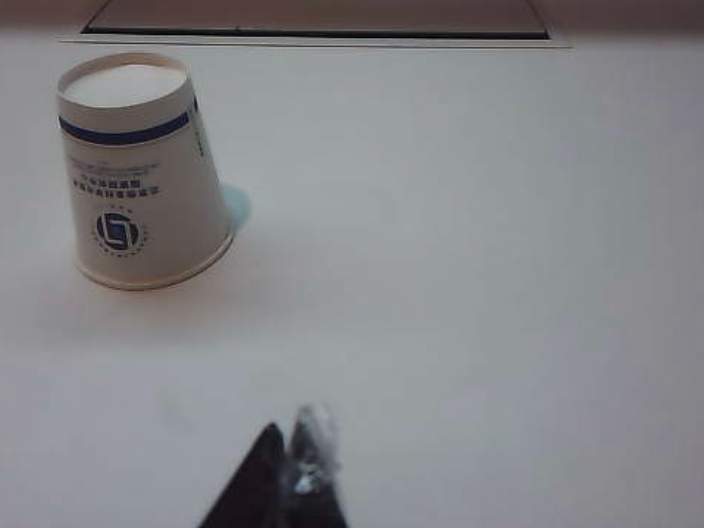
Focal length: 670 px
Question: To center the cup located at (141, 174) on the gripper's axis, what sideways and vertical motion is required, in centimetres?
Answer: The gripper should go 8.2 centimetres left and 6.3 centimetres down.

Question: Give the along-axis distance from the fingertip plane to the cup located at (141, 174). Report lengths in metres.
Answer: I'd say 0.172 metres.

